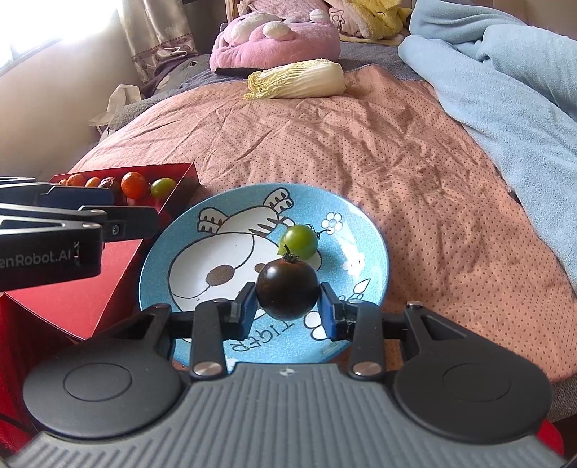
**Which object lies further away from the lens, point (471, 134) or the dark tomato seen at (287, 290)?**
point (471, 134)

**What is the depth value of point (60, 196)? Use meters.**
0.121 meters

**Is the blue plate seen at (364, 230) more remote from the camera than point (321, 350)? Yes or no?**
yes

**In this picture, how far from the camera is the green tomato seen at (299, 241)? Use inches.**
8.7 inches

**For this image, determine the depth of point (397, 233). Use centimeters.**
23.1 centimeters

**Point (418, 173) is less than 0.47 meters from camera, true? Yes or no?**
yes

